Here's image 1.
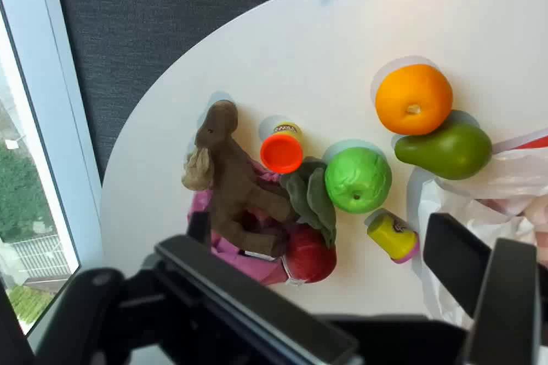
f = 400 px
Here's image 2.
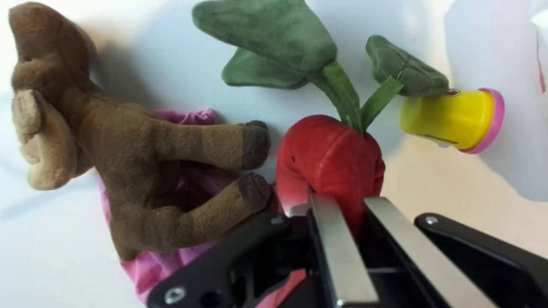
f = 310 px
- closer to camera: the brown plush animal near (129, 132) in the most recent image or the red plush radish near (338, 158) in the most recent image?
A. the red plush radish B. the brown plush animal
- A. the red plush radish
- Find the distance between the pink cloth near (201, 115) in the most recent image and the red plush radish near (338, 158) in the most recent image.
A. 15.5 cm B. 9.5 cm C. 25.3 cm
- A. 15.5 cm
